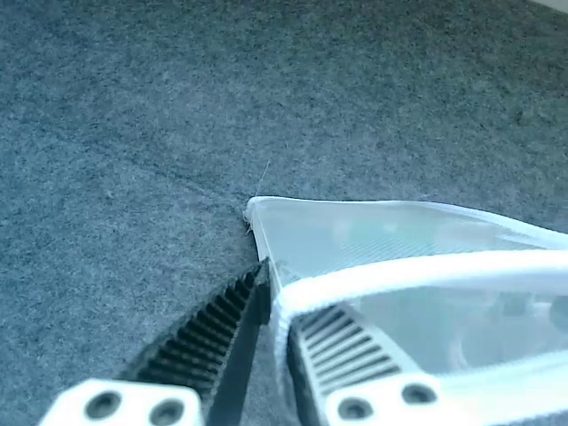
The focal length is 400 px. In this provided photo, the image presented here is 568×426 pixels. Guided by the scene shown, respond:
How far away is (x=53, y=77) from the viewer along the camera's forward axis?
328mm

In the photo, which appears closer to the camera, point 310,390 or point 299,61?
point 310,390

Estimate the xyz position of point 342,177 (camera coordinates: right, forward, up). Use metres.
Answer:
(0.046, 0.315, 0.027)

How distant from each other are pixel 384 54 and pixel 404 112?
0.059 metres

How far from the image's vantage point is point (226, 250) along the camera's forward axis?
292 millimetres

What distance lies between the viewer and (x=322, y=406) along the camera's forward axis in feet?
0.251

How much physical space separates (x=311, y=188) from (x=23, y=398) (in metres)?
0.239

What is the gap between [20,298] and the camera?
0.273 metres

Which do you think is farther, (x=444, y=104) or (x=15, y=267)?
(x=444, y=104)

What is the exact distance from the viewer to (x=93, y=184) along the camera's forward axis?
11.88 inches

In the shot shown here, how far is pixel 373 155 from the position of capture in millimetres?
323

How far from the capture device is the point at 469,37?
1.201 feet

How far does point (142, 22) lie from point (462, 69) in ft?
0.929

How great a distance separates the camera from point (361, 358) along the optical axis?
9.2 centimetres

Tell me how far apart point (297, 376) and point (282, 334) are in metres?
0.012

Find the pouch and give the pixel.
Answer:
(399, 240)

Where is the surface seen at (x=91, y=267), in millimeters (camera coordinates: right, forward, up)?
(-134, 283, -39)

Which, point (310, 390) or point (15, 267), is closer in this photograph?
point (310, 390)
